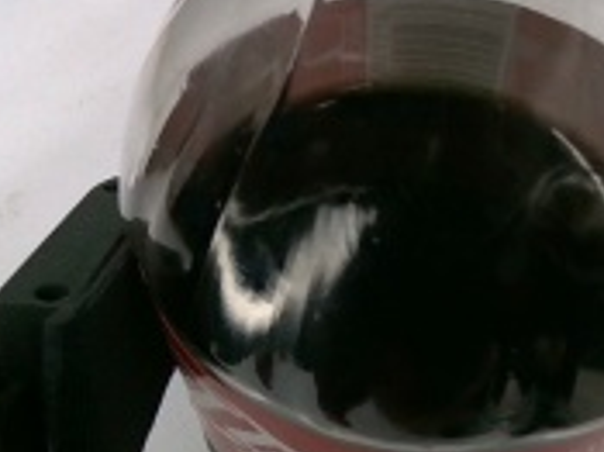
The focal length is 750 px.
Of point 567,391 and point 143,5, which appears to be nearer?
point 567,391

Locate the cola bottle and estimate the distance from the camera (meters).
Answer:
[440,298], 0.067 meters

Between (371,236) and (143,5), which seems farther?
(143,5)

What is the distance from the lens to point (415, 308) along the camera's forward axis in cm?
6.7

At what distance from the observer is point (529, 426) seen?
7.1 cm

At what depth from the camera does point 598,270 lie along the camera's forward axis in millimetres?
68

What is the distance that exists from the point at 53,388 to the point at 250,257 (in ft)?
0.08

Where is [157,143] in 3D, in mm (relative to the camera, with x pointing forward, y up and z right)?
(80, 9, -15)

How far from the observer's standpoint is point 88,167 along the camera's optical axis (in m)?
0.25

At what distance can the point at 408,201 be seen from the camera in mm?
65

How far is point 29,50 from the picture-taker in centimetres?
28.1

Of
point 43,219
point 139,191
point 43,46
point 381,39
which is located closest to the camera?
point 381,39

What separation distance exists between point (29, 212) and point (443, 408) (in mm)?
196

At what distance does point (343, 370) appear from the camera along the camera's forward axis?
70 millimetres

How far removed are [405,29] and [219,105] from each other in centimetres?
2.0

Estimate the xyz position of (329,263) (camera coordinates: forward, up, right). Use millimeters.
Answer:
(68, -3, 3)

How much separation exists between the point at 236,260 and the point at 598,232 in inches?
1.34

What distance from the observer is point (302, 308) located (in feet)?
0.23
